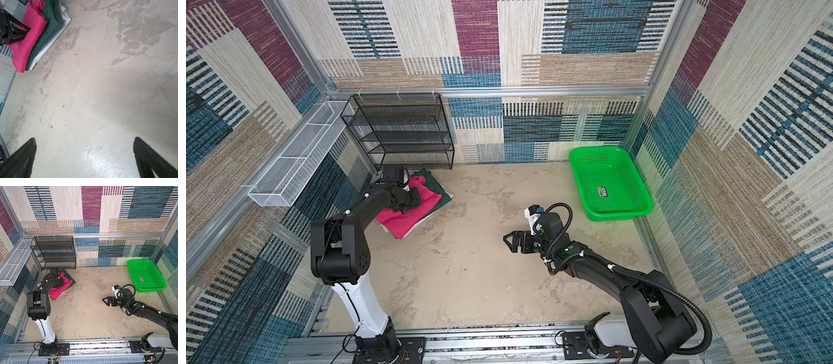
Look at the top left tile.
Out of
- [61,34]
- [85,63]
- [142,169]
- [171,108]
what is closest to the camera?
[142,169]

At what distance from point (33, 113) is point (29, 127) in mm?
45

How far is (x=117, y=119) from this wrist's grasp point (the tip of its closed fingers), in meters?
0.106

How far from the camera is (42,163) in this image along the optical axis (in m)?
0.259

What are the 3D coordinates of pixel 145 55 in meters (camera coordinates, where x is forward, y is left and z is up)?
(0.185, -0.102, 0.057)

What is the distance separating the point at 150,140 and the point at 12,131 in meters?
0.479

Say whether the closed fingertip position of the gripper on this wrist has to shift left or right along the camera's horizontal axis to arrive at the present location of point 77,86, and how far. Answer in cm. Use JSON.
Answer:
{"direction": "left", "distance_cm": 2.6}

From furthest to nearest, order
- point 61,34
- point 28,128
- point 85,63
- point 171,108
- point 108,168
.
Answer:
point 61,34, point 28,128, point 85,63, point 108,168, point 171,108

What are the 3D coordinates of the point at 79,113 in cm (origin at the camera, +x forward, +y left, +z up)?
(23.3, 2.3, -5.3)

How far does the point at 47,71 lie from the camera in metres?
0.360

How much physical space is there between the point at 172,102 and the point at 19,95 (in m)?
0.527

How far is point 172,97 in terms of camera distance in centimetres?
15.0

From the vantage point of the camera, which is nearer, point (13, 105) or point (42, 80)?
point (42, 80)

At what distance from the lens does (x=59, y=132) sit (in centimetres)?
25.2

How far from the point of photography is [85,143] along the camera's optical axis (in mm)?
206

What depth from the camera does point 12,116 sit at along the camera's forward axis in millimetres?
426

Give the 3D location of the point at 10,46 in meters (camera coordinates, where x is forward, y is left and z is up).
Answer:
(0.429, 0.352, 0.179)

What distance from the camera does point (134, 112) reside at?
172 millimetres

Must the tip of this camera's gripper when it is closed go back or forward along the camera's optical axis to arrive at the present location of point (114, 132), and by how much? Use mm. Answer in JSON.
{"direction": "forward", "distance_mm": 87}

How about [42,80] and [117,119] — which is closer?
[117,119]

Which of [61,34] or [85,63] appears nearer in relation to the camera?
[85,63]

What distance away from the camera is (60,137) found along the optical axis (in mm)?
247

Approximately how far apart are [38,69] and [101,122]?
33.9 centimetres

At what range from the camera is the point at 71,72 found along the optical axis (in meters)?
0.283

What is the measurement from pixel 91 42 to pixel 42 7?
0.270m

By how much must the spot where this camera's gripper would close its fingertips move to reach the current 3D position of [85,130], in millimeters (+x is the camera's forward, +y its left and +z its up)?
(119, 2, -33)

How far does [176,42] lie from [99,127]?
186 mm
